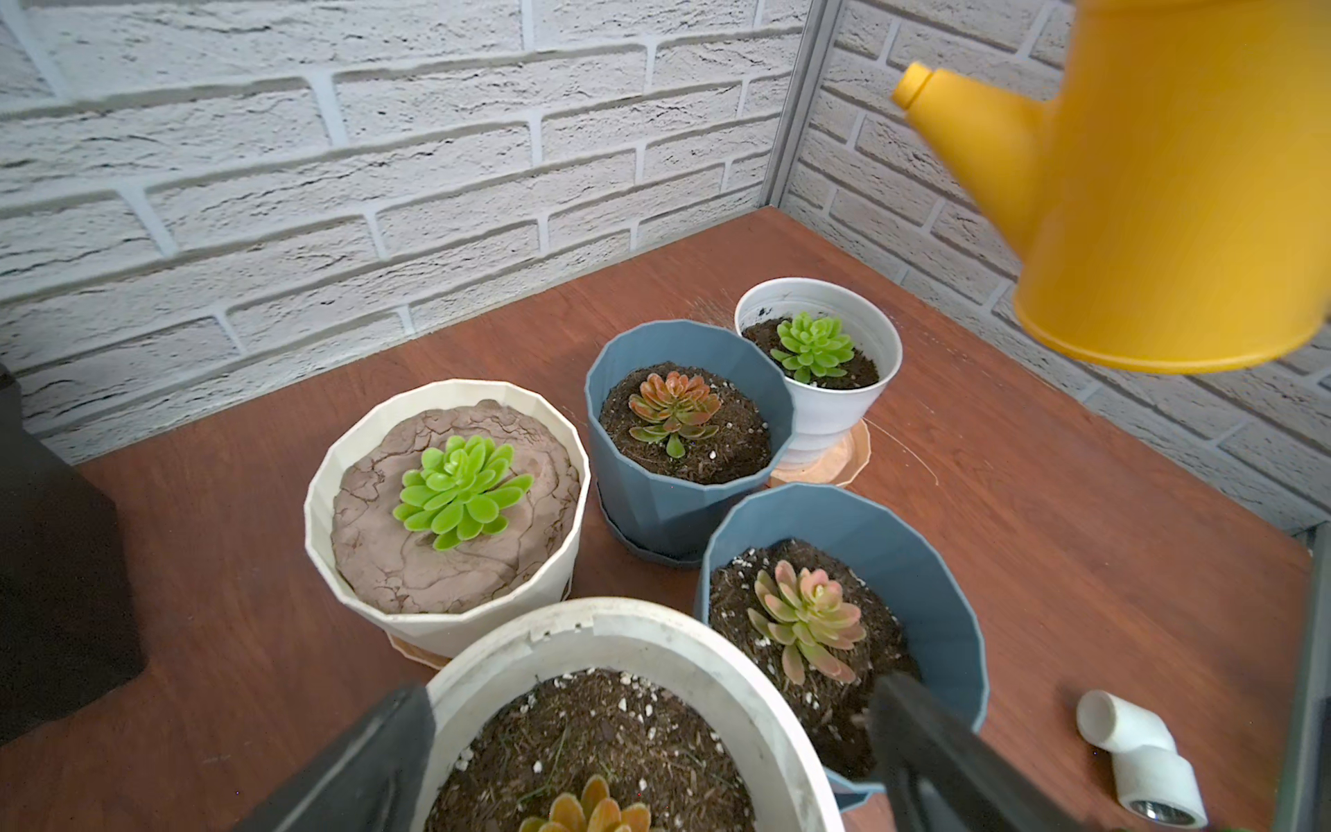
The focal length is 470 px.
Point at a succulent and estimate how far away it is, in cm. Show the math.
Location: (455, 495)
Edges: (433, 532), (495, 444)
Span in the image = sqrt((495 - 433)**2 + (532 - 444)**2) = 108 px
Real span ~ 5.6 cm
Depth = focal length * real span / span in the image = 470 * 5.6 / 108 = 24.4 cm
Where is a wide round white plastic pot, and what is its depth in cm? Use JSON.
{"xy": [441, 634], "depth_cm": 21.7}
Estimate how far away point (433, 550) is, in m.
0.244
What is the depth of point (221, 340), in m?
0.399
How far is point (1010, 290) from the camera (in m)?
0.573
